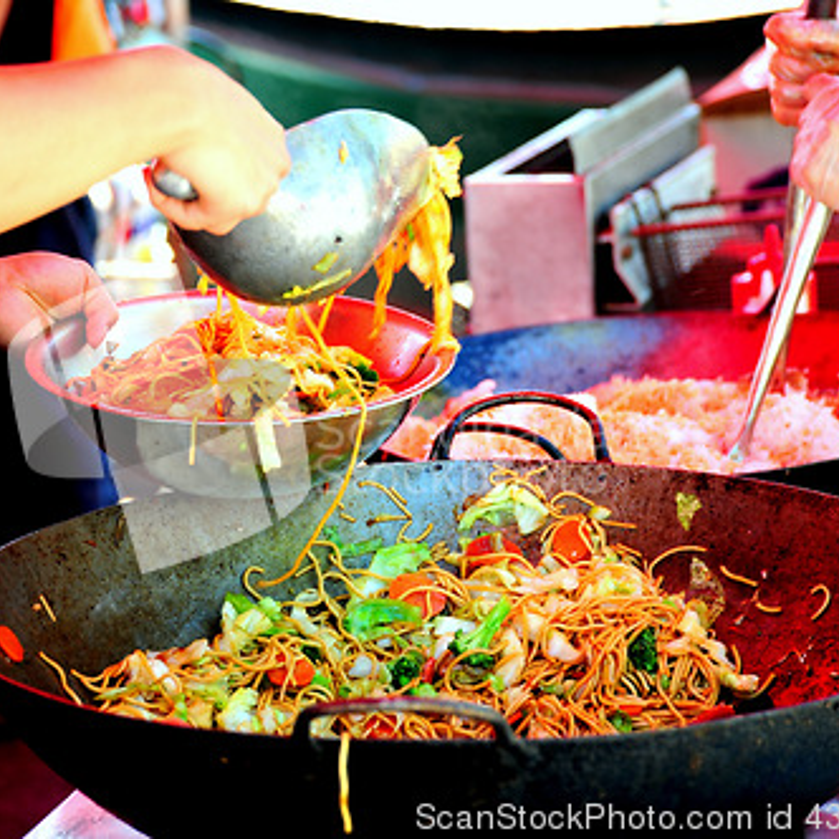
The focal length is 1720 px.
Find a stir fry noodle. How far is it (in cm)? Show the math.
Location: (456, 633)
Edge pixels: (72, 673), (718, 612)
Apparent size = √((718 − 72)² + (673 − 612)²) = 649 px
Actual size ≈ 41.8 cm
Distance = focal length × actual size / apparent size = 1720 × 41.8 / 649 = 110.8 cm
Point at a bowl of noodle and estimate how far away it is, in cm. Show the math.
Location: (243, 392)
Edge pixels: (36, 382), (451, 367)
Apparent size = √((451 − 36)² + (382 − 367)²) = 415 px
Actual size ≈ 25.6 cm
Distance = focal length × actual size / apparent size = 1720 × 25.6 / 415 = 106.1 cm
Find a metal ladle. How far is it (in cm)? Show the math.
Location: (319, 211)
Edge pixels: (213, 279), (425, 140)
Apparent size = √((425 − 213)² + (279 − 140)²) = 254 px
Actual size ≈ 14.3 cm
Distance = focal length × actual size / apparent size = 1720 × 14.3 / 254 = 96.8 cm
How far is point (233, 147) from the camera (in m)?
0.88
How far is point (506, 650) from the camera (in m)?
1.08
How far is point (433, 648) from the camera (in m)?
1.11
